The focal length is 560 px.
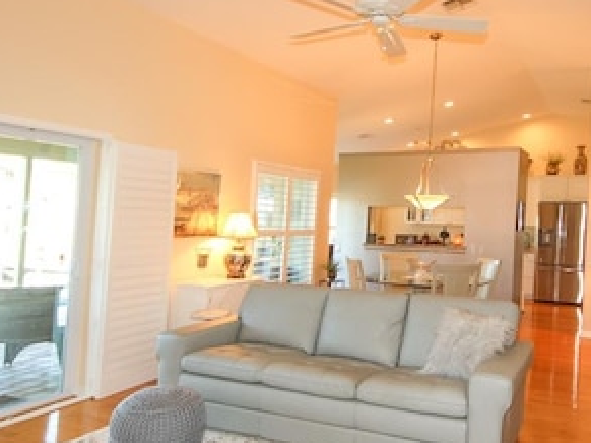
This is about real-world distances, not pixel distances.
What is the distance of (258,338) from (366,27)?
2.26 meters

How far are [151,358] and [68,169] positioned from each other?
1.71 meters

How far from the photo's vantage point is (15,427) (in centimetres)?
391

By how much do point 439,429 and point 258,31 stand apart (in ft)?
13.6

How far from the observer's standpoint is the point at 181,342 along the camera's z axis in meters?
3.92

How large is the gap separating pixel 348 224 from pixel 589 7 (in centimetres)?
631

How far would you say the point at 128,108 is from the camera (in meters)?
4.95

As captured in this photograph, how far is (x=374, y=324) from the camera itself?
3.84 metres

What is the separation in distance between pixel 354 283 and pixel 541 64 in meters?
3.74

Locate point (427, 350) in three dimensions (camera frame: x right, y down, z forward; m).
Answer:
(0.90, 0.87, 3.59)

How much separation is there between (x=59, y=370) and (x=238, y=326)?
1.51 meters

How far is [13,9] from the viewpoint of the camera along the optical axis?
4164mm

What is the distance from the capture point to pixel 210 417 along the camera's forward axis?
3731mm

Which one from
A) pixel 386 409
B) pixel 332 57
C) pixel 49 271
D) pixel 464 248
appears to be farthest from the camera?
pixel 464 248

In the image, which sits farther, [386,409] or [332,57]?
[332,57]

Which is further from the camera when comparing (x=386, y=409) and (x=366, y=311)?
(x=366, y=311)

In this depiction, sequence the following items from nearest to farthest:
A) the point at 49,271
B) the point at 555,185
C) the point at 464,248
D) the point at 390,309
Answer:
the point at 390,309, the point at 49,271, the point at 464,248, the point at 555,185

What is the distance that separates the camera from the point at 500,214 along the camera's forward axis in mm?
8794

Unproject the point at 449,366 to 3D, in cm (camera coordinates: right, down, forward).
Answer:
(96, 90, 325)

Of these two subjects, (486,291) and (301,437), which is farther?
(486,291)

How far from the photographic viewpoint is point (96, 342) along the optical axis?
183 inches

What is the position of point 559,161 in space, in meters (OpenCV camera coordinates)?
(5.47, -1.21, 11.16)

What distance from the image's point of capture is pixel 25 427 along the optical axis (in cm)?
391
